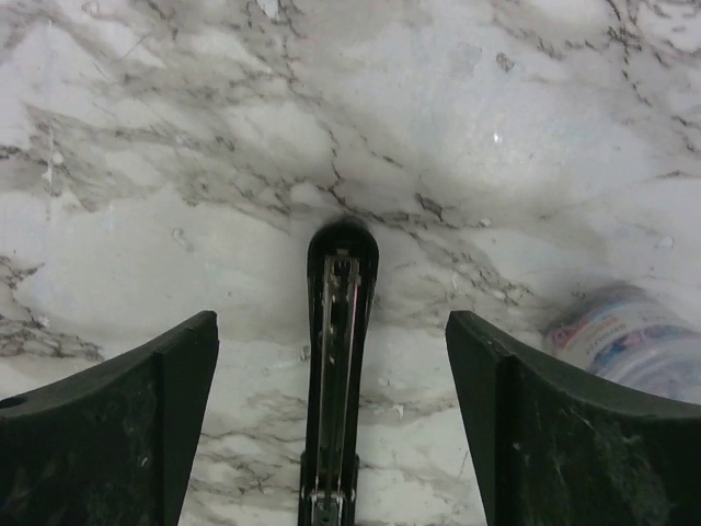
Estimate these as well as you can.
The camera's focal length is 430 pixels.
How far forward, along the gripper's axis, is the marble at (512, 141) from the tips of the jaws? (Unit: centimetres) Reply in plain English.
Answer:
The forward offset of the marble at (512, 141) from the gripper's fingertips along the approach axis is 6.6 centimetres.
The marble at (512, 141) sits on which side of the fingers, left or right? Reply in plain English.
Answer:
The marble at (512, 141) is positioned to the gripper's right.
